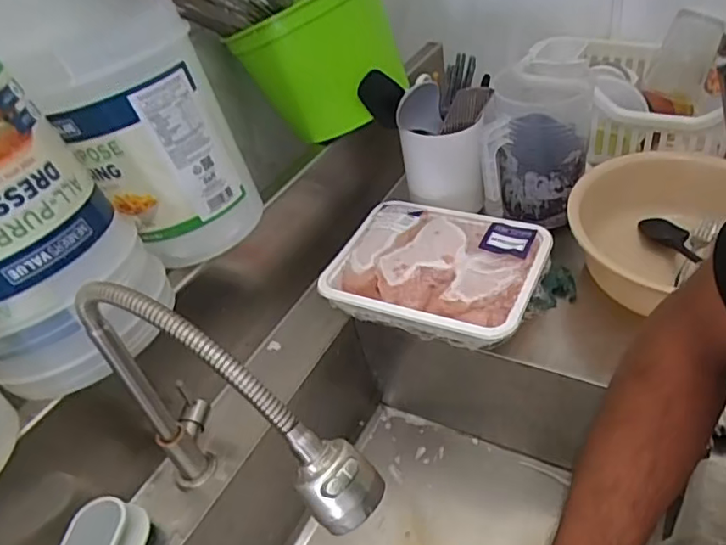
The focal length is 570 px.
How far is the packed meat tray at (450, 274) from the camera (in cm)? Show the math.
Edge pixels: (340, 250), (532, 295)
Physical size: about 25.4 cm
Size in pixels = sqrt((532 - 340)^2 + (295 - 250)^2) = 197 px
Distance = focal length * physical size / size in pixels = 570 * 25.4 / 197 = 73.5 cm
